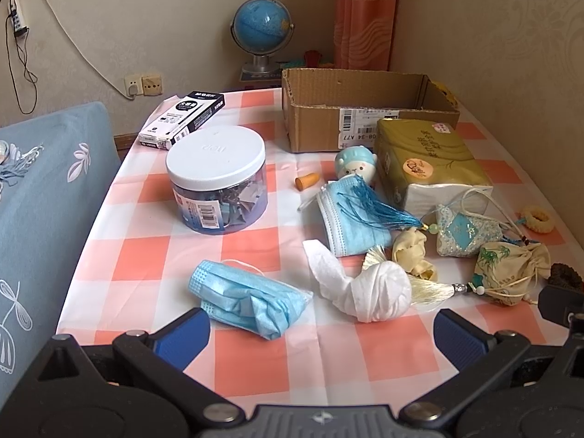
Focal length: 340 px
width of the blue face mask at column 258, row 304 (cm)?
Approximately 4.3 cm.
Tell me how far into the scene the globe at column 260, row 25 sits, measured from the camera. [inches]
Its depth is about 38.8 in.
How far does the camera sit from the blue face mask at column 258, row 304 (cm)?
Close to 23.6 cm.
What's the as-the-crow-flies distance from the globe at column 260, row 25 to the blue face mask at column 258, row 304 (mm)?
Close to 1061 mm.
